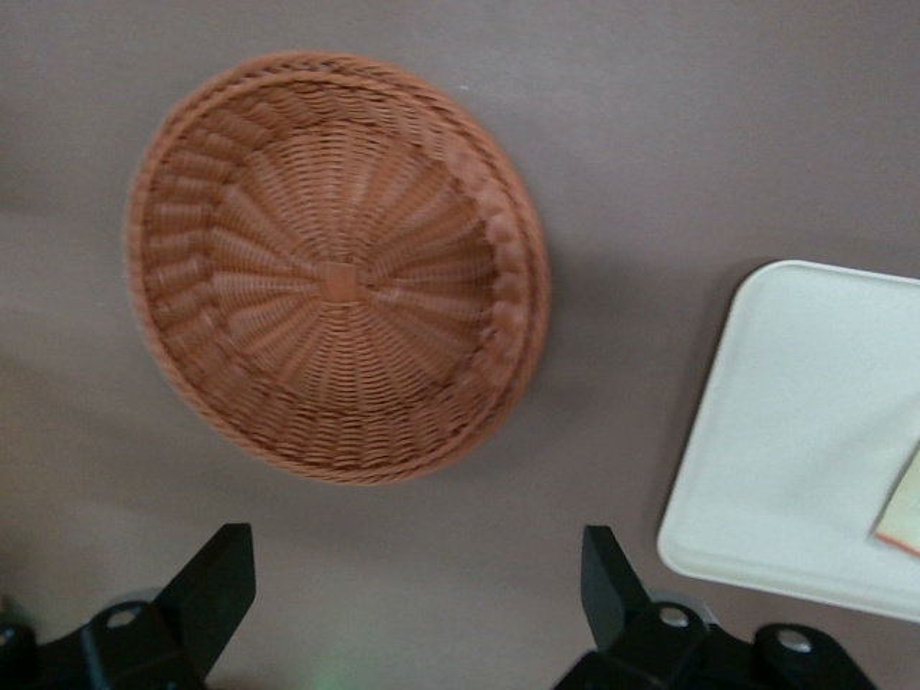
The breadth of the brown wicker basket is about 29 cm.
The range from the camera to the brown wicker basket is 41 cm.
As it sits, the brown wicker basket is 6 cm tall.
